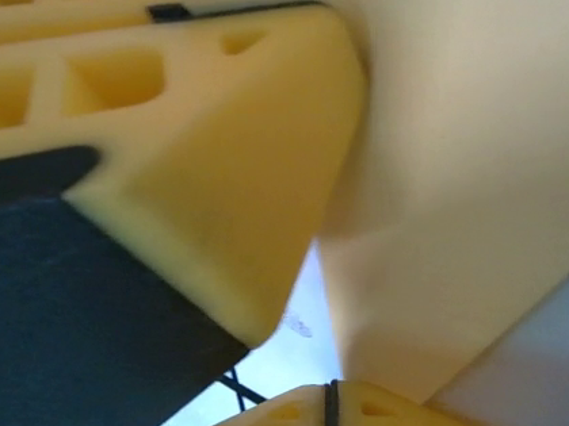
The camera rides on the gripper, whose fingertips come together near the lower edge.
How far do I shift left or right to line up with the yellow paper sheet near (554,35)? right 2.1 centimetres
